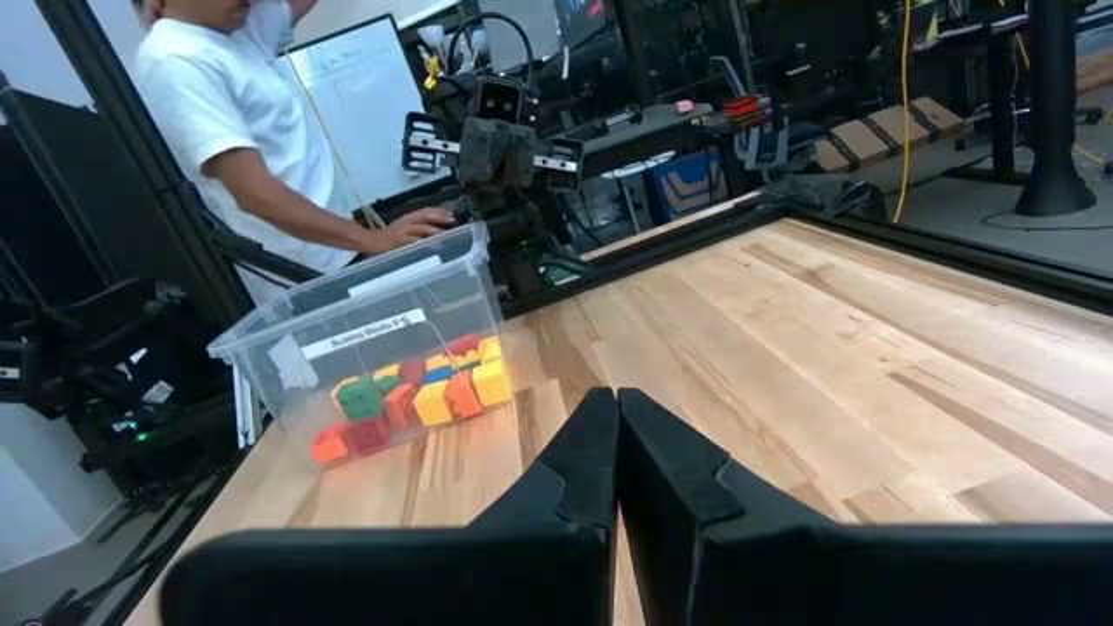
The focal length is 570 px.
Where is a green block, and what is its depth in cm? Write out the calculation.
Position in the image: (357, 397)
Edge pixels: (341, 408), (381, 393)
Apparent size = √((381 - 341)² + (408 - 393)²) = 43 px
Actual size ≈ 4.0 cm
Distance from the camera = focal length · actual size / apparent size = 570 · 4.0 / 43 = 53.0 cm
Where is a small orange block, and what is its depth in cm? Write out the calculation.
Position in the image: (465, 406)
Edge pixels: (455, 376), (470, 417)
Apparent size = √((470 - 455)² + (417 - 376)²) = 44 px
Actual size ≈ 4.2 cm
Distance from the camera = focal length · actual size / apparent size = 570 · 4.2 / 44 = 54.4 cm
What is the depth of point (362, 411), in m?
0.524
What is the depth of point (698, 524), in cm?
5.9
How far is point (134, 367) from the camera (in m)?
0.808
